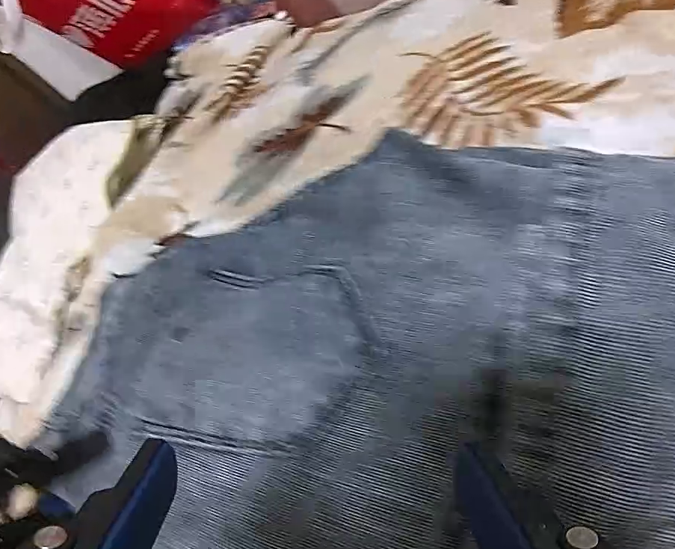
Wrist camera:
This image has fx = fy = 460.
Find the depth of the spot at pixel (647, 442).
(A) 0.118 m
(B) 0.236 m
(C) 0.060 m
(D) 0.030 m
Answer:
A
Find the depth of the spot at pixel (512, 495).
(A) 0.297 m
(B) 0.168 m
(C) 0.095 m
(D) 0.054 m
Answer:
C
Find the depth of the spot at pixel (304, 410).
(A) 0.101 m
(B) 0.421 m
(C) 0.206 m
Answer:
C
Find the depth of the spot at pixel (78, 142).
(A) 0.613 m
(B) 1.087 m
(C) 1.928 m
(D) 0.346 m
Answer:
A
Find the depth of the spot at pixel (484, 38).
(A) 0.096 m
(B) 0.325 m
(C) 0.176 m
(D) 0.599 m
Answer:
B
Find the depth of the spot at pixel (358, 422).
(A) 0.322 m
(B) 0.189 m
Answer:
B
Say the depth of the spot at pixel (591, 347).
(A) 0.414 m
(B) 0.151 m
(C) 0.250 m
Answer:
B
